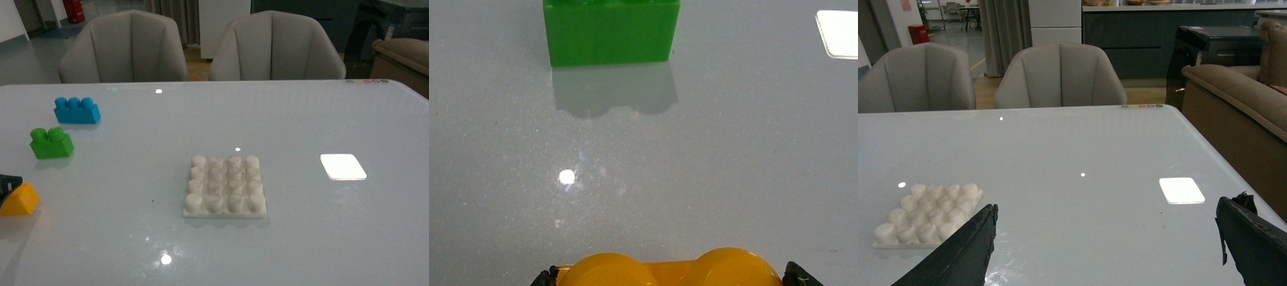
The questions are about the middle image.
### how much do i slide the jaws over and up or down so they're lined up on the green two-stud brick seen at (613, 4)
Answer in mm. No need to be exact.
Getting the TCP in line with the green two-stud brick seen at (613, 4) takes 12mm to the left and 46mm up.

### If the hand keeps moving straight where it points, how far until the fingertips are level with the green two-stud brick seen at (613, 4) in mm? No need to be exact.
The approach depth from the fingertips to the green two-stud brick seen at (613, 4) is about 124mm.

